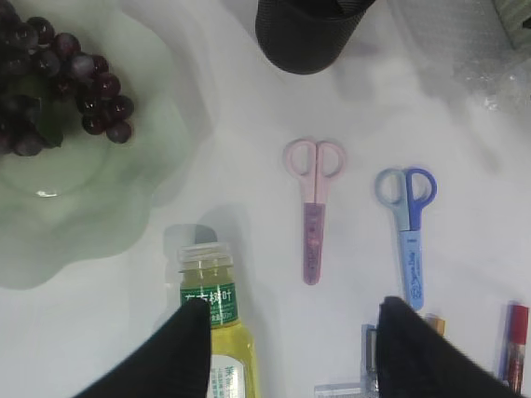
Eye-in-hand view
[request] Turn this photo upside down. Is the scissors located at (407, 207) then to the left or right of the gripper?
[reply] left
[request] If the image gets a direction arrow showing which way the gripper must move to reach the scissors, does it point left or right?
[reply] right
